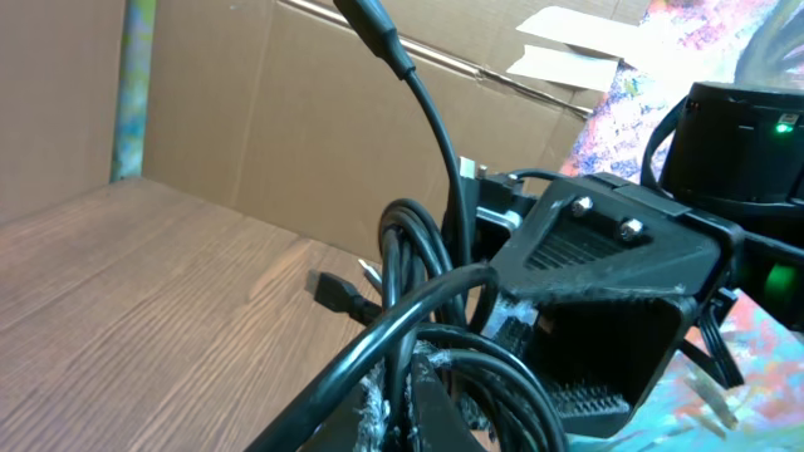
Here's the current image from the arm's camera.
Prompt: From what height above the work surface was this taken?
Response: 17.6 in

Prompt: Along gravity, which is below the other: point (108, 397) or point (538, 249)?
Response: point (108, 397)

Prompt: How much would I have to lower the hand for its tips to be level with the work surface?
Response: 15.0 in

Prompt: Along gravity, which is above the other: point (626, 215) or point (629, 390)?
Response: point (626, 215)

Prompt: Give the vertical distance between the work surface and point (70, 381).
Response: 0.0 in

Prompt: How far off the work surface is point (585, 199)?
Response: 16.4 in

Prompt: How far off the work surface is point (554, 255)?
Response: 15.8 in

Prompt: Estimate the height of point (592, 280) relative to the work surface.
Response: 15.9 in

